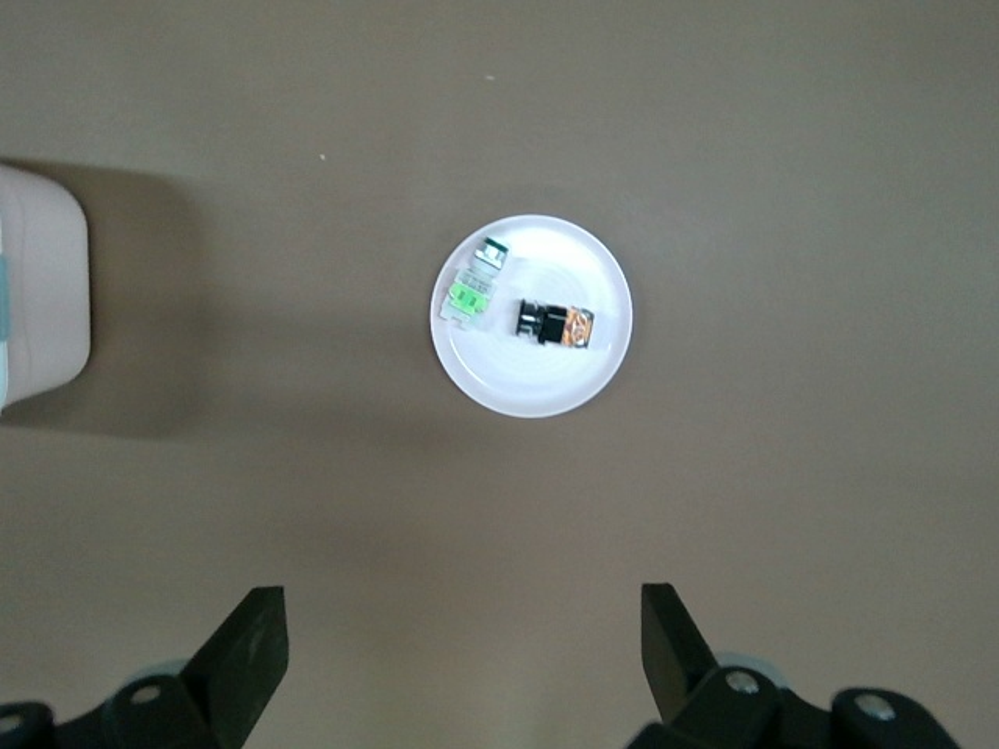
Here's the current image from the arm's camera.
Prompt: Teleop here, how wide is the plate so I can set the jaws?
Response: Approx. 18.4 cm.

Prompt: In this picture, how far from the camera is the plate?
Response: Approx. 57.1 cm.

